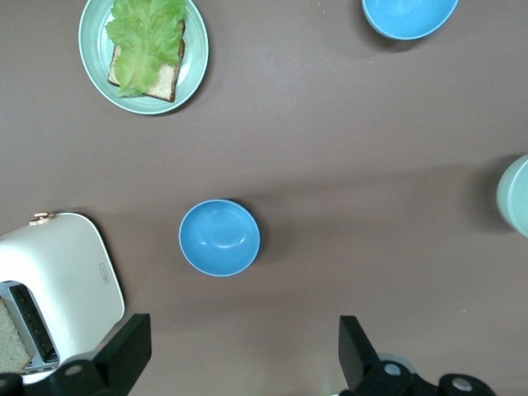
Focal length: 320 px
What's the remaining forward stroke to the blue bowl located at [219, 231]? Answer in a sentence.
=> Depth-wise, along the approach, the blue bowl located at [219, 231] lies in front of the fingers by 40.7 cm.
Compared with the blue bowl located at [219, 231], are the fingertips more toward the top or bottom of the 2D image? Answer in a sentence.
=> The fingertips are closer to the bottom edge than the blue bowl located at [219, 231].
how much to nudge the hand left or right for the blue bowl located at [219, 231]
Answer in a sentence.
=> For the fingers to line up with the blue bowl located at [219, 231], the hand should shift 7.6 cm to the left.
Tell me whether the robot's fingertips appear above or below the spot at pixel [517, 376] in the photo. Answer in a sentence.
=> The robot's fingertips appear above the spot at pixel [517, 376] in the photo.
